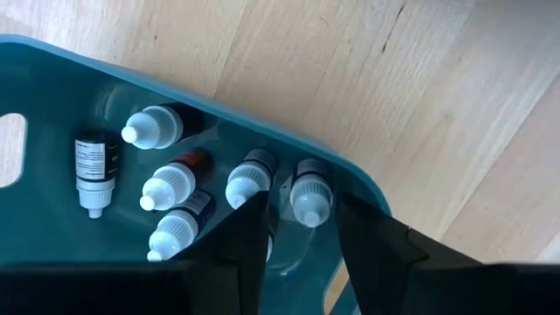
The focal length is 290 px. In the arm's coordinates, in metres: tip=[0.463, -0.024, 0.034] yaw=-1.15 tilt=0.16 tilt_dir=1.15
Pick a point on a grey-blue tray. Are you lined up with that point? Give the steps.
Grey-blue tray: at (52, 65)
Going straight down, the gripper lands at: (306, 205)
Error right in the picture ≈ -0.098 m
Error up in the picture ≈ 0.053 m
Picture right, in the arm's axes = (cos(yaw), sin(yaw)) = (cos(-1.15), sin(-1.15)) = (0.408, -0.913)
Picture up, in the arm's axes = (-sin(yaw), cos(yaw)) = (0.913, 0.408)
Move = error right × picture right + error up × picture up = -0.098 × (0.408, -0.913) + 0.053 × (0.913, 0.408) = (0.008, 0.111) m
New position = tip + move = (0.463, -0.024) + (0.008, 0.111) = (0.471, 0.087) m
Length of the move = √(0.008² + 0.111²) = 0.111 m
Lined up (within 0.02 m)? 0.111 ≥ 0.02, so no
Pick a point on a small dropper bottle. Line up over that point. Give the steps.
Small dropper bottle: at (311, 194)
Going straight down, the gripper lands at: (306, 205)
Error right in the picture ≈ 0.002 m
Error up in the picture ≈ 0.006 m
Picture right, in the arm's axes = (cos(yaw), sin(yaw)) = (cos(-1.15), sin(-1.15)) = (0.408, -0.913)
Picture up, in the arm's axes = (-sin(yaw), cos(yaw)) = (0.913, 0.408)
Move = error right × picture right + error up × picture up = 0.002 × (0.408, -0.913) + 0.006 × (0.913, 0.408) = (0.006, 0.001) m
New position = tip + move = (0.463, -0.024) + (0.006, 0.001) = (0.469, -0.023) m
Length of the move = √(0.006² + 0.001²) = 0.006 m
Already lined up (within 0.02 m)? 0.006 < 0.02, so yes
